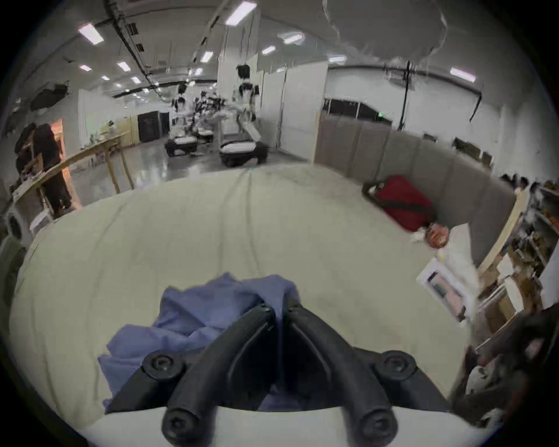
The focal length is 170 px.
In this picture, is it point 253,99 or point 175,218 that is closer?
point 175,218

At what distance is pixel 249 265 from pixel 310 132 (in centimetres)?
265.0

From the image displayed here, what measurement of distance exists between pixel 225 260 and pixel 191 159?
3.069 m

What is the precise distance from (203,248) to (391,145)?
832mm

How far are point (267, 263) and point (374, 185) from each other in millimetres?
618

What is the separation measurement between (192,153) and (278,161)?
1.773 meters

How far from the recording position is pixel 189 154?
283.8 centimetres

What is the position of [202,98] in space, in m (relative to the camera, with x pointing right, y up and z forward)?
(-2.076, 3.378, 3.296)

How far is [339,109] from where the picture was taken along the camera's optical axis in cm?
328.8

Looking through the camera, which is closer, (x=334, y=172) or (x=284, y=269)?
(x=284, y=269)

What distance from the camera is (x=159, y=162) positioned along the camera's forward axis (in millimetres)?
2623

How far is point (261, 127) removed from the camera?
3.462 metres

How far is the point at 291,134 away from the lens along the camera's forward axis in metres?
2.745

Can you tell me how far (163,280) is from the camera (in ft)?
0.886

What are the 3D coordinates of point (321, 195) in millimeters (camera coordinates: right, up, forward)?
(167, 113, 643)

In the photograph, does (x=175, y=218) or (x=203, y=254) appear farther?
(x=175, y=218)

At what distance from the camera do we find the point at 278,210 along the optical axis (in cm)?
52.6

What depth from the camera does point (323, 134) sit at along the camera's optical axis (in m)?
0.930

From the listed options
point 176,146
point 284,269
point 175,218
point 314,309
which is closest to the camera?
point 314,309

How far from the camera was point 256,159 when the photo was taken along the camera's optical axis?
7.433 feet

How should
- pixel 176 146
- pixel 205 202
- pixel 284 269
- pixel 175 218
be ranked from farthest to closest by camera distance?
pixel 176 146 → pixel 205 202 → pixel 175 218 → pixel 284 269

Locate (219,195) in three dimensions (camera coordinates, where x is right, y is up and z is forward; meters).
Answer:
(-0.223, 0.108, 0.587)

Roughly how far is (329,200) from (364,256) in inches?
11.63
